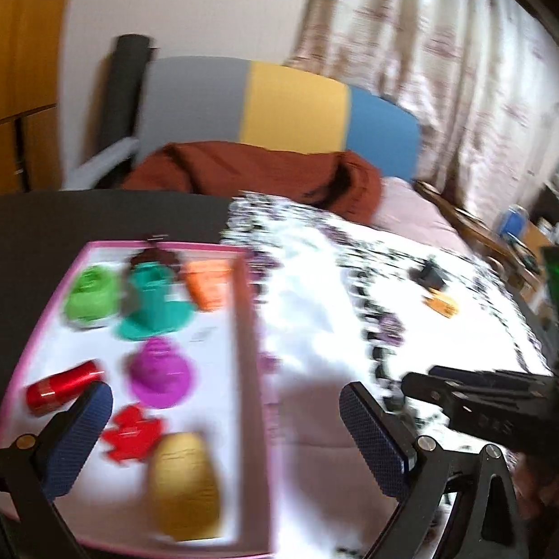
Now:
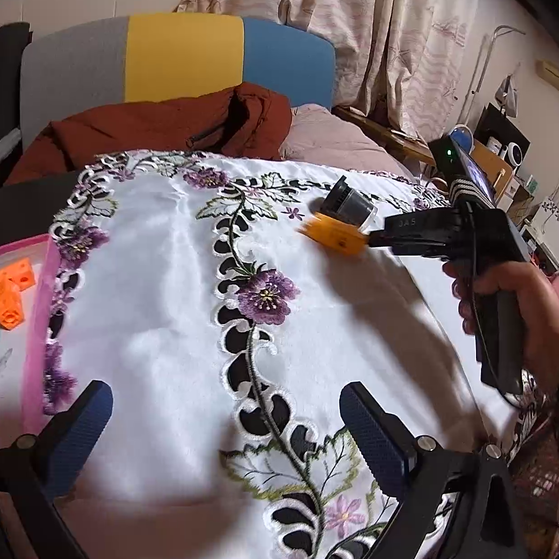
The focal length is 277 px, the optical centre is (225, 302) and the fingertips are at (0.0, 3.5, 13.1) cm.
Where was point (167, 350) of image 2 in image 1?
[338, 350]
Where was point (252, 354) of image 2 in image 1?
[385, 362]
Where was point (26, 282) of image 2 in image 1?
[222, 278]
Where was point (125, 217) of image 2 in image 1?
[287, 251]
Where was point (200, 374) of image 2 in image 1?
[359, 369]
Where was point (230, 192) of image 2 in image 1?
[355, 250]
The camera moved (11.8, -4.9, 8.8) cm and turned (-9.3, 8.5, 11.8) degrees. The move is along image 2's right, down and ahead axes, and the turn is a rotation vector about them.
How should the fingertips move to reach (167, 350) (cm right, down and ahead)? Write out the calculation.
Same point in image 1: (338, 350)
Lens distortion: too large to triangulate
Estimated depth ≈ 19.1 cm
Right of the camera = (x − centre x) × depth ÷ focal length = (167 − 225) × 19.1 ÷ 277 = -4.0 cm
Down from the camera = (y − centre y) × depth ÷ focal length = (350 − 302) × 19.1 ÷ 277 = 3.3 cm
Offset = (right, down, depth) − fingertips = (-4.0, 3.3, 19.1) − (0.0, 3.5, 13.1) = (-4.0, -0.2, 6.0) cm
Would the fingertips close on that exact spot? no
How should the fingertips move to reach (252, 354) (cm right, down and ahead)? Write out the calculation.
Same point in image 1: (385, 362)
Lens distortion: too large to triangulate
Estimated depth ≈ 19.4 cm
Right of the camera = (x − centre x) × depth ÷ focal length = (252 − 225) × 19.4 ÷ 277 = 1.9 cm
Down from the camera = (y − centre y) × depth ÷ focal length = (354 − 302) × 19.4 ÷ 277 = 3.6 cm
Offset = (right, down, depth) − fingertips = (1.9, 3.6, 19.4) − (0.0, 3.5, 13.1) = (1.9, 0.1, 6.3) cm
Would the fingertips close on that exact spot? no
